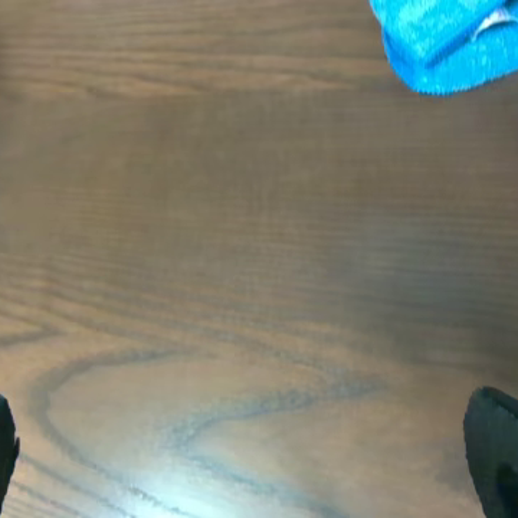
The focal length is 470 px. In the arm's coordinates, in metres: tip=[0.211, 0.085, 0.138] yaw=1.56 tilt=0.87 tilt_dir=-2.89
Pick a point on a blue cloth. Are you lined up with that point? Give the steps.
Blue cloth: at (459, 42)
Going straight down, the gripper lands at: (321, 444)
Offset right in the image ≈ 0.095 m
Offset up in the image ≈ 0.207 m
Image right, in the arm's axes = (cos(yaw), sin(yaw)) = (cos(1.56), sin(1.56)) = (0.011, 1.000)
Image up, in the arm's axes = (-sin(yaw), cos(yaw)) = (-1.000, 0.011)
Move = offset right × image right + offset up × image up = 0.095 × (0.011, 1.000) + 0.207 × (-1.000, 0.011) = (-0.206, 0.097) m
New position = tip + move = (0.211, 0.085) + (-0.206, 0.097) = (0.005, 0.182) m
Distance to move = √((-0.206)² + 0.097²) = 0.228 m
Lined up (within 0.02 m)? 0.228 ≥ 0.02, so no
